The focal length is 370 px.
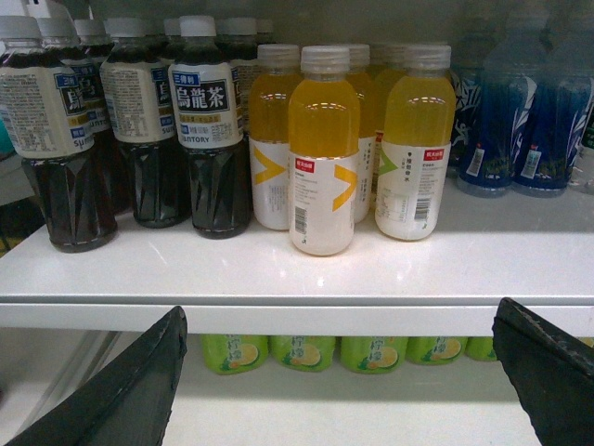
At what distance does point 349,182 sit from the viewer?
0.33 metres

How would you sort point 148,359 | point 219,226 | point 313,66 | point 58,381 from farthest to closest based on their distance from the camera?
point 58,381
point 219,226
point 313,66
point 148,359

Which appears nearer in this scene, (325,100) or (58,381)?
(325,100)

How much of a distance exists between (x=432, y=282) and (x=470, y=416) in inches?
11.22

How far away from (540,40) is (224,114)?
38.1 centimetres

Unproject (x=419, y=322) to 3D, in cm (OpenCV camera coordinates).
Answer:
(9.9, 7.8, 31.6)

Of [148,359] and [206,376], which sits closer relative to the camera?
[148,359]

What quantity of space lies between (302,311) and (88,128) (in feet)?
0.86

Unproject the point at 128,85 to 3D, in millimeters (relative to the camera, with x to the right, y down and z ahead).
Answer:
(-161, -135, 340)

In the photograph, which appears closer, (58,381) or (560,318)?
(560,318)

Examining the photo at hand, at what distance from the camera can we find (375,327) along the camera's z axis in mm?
318

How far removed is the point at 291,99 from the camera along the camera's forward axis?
1.039ft

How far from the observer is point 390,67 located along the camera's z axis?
1.217 ft

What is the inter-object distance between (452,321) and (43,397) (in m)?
0.56

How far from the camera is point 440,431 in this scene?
48.2 centimetres

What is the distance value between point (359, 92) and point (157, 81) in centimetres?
19.2

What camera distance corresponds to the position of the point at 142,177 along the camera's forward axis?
1.263 ft

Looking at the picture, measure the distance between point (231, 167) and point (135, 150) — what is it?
98 mm

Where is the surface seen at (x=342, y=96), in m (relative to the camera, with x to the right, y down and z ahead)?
(0.031, -0.110, 0.302)

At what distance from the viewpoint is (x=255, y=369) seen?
0.56 m

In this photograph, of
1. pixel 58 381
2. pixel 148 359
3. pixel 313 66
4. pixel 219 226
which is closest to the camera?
pixel 148 359

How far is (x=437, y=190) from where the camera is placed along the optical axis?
36.4 centimetres

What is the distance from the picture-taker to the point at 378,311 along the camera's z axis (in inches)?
12.33
